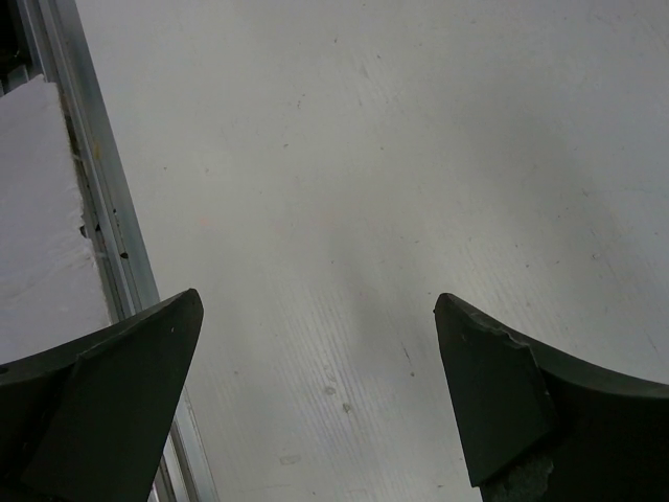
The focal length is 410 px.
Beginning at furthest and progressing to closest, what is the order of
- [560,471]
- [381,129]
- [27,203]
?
[27,203]
[381,129]
[560,471]

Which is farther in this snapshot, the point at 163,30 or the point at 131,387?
the point at 163,30

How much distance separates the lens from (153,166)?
0.331 meters

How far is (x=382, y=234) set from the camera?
278mm

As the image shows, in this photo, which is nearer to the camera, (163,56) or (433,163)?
(433,163)

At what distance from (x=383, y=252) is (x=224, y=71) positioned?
19.9 centimetres

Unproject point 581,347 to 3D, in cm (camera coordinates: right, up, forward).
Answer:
(14.6, -5.3, 23.9)

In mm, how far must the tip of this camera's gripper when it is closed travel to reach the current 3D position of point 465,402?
60

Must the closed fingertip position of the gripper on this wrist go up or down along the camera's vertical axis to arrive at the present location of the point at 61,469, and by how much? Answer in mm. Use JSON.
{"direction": "down", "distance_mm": 23}

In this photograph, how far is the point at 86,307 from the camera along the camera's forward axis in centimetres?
32.1

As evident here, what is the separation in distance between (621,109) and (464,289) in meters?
0.150

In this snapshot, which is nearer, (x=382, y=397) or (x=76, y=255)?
(x=382, y=397)

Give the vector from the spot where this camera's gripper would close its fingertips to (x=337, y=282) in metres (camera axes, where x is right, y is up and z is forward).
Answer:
(0.008, -0.001, 0.131)

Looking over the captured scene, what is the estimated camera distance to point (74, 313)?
0.323 meters

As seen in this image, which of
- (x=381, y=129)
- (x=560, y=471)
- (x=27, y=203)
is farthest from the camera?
(x=27, y=203)

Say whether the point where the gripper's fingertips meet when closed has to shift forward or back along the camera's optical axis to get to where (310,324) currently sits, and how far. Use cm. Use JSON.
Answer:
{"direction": "forward", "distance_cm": 13.0}

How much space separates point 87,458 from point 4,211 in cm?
37.7

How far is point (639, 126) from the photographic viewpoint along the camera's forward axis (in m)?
0.251

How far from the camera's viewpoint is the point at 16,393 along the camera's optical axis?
0.064 metres

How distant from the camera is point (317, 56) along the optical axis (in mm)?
311

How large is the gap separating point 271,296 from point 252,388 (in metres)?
0.065

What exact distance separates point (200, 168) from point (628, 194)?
0.295m

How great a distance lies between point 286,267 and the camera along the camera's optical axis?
0.952ft

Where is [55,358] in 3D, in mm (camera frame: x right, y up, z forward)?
(-58, -21, 84)

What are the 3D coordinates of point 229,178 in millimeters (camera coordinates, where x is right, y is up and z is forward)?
(-81, 60, 313)

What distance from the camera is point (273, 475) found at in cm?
27.0

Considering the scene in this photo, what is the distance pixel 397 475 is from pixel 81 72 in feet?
1.406
